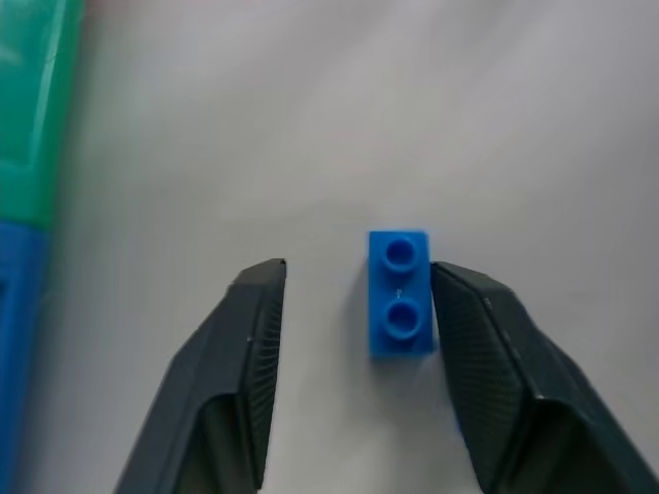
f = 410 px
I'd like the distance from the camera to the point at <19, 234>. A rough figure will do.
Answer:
10 cm
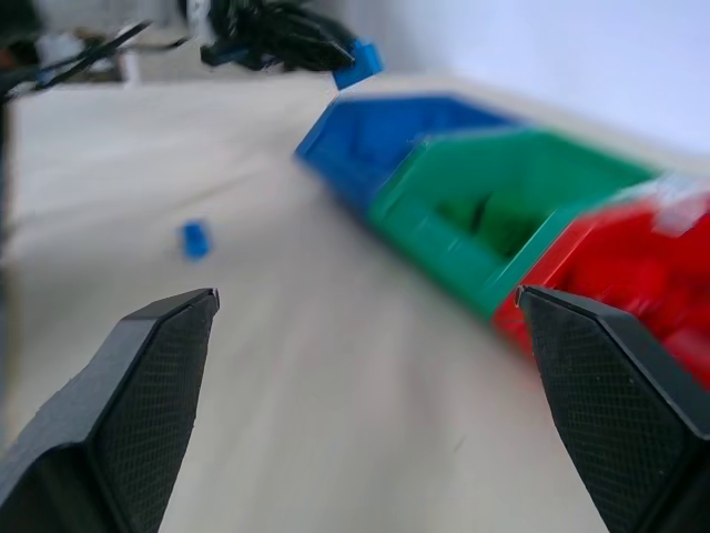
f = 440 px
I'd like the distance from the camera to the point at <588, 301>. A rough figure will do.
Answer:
8 cm
